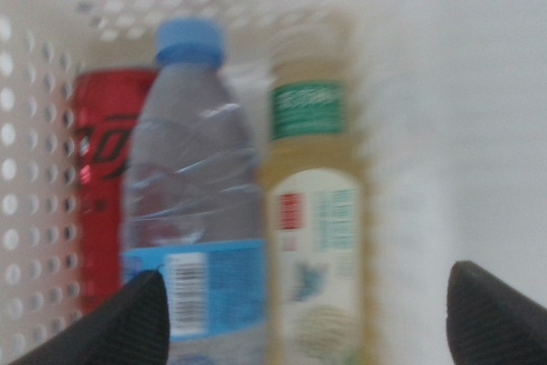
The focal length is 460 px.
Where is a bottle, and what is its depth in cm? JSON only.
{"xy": [193, 194], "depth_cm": 20.0}
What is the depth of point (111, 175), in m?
0.254
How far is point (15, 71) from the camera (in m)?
0.212
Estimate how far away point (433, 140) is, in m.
0.295
